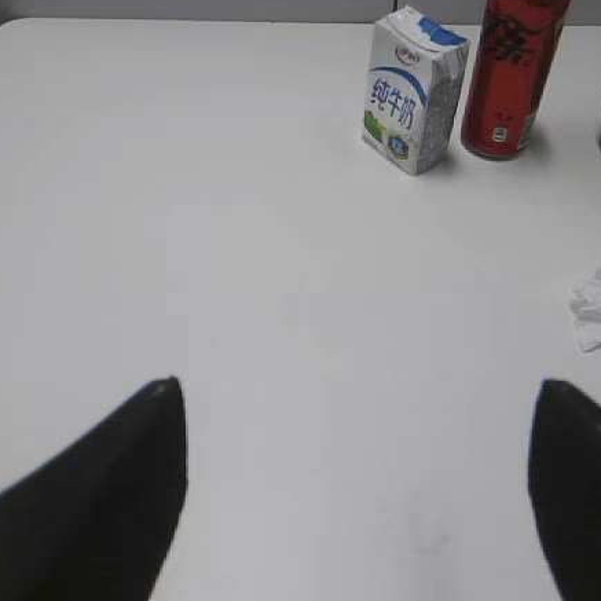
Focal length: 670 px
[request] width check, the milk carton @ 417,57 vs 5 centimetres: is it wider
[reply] Yes
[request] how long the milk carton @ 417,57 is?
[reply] 10.9 centimetres
